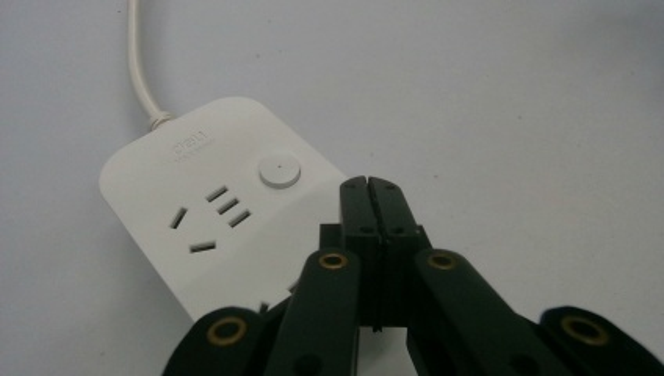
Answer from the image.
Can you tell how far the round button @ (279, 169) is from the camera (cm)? 12.0
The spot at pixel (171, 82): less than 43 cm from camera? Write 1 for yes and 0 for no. 1
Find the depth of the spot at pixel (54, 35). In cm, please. 19.9
